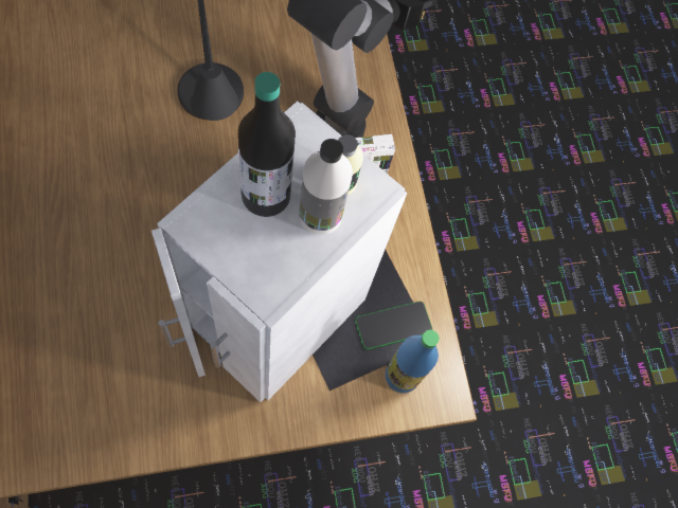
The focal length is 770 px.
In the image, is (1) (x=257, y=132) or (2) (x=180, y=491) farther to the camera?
(2) (x=180, y=491)

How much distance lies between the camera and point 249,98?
1878mm

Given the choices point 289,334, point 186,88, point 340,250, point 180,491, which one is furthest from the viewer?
point 180,491

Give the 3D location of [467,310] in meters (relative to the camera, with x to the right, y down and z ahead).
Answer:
(0.411, 0.181, 2.462)

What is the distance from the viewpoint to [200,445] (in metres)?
1.57

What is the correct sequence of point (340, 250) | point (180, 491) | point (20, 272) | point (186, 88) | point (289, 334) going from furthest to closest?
point (180, 491) → point (186, 88) → point (20, 272) → point (289, 334) → point (340, 250)

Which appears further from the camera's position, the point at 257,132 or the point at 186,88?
the point at 186,88

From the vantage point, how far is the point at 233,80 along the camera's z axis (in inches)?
73.67

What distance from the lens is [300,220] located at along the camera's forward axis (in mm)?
1179

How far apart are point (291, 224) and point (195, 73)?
2.765 ft

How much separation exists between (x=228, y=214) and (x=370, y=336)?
0.60 meters

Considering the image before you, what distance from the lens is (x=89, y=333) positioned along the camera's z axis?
1.63 m

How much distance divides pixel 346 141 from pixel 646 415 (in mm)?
1725

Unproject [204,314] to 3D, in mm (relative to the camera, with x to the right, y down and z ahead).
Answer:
(-285, 130, 1643)

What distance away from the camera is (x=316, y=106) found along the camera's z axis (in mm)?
1763

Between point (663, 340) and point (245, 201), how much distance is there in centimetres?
181.3

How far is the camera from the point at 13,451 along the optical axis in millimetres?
1528

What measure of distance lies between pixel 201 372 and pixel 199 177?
47.1 centimetres

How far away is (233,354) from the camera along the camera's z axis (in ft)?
4.62

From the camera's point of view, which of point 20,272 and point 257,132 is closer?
point 257,132

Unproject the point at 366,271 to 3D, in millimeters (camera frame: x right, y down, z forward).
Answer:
(50, 33, 1441)

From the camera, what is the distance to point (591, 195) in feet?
8.73

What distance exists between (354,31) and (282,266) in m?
0.48
